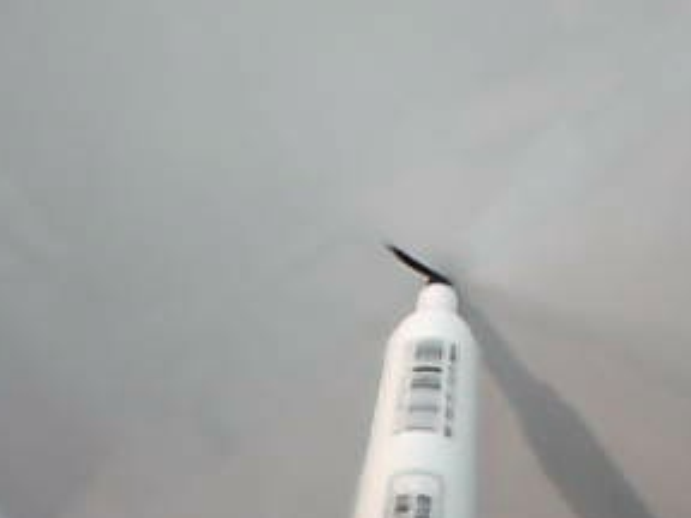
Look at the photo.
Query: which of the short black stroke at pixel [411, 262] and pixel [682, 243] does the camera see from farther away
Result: It's the short black stroke at pixel [411, 262].
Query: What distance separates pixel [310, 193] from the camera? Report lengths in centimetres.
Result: 20.3 cm or so.
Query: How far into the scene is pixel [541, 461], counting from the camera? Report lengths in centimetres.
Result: Roughly 21.0 cm.
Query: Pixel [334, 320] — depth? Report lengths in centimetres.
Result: It's 22.2 cm away.
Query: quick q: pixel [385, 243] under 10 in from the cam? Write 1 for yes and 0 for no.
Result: 1
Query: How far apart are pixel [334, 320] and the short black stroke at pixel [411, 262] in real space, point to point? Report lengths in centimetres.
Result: Roughly 3.1 cm in a straight line.
